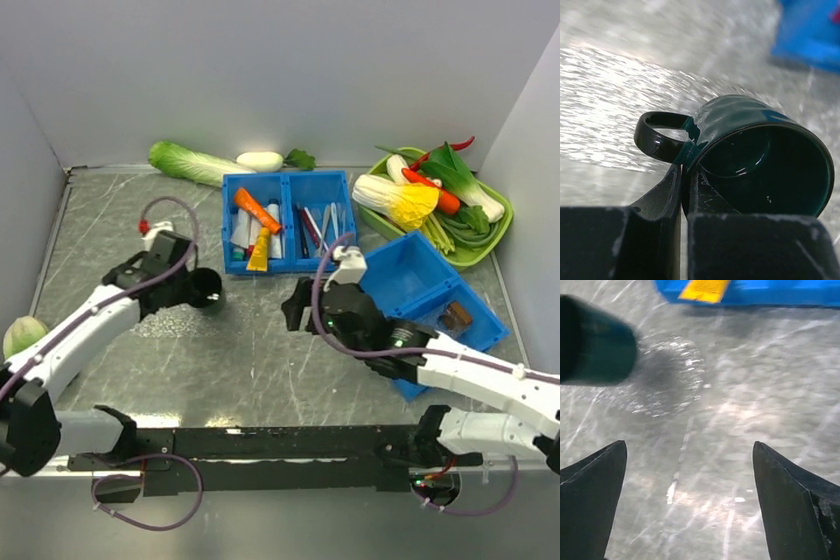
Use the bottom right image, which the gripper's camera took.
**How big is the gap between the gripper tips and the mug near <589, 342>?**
about 16.9 centimeters

